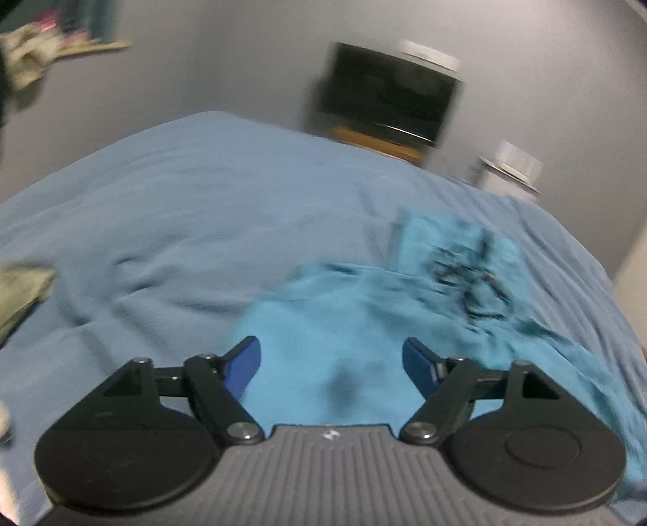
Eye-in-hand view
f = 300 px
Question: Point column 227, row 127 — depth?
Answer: Approx. 874 millimetres.

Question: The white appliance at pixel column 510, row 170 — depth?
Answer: Approx. 1706 millimetres.

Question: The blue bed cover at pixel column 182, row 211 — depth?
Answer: Approx. 465 millimetres.

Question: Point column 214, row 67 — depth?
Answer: Approx. 1839 millimetres.

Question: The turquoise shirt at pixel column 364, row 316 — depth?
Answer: Approx. 377 millimetres.

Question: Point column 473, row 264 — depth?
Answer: Approx. 544 millimetres.

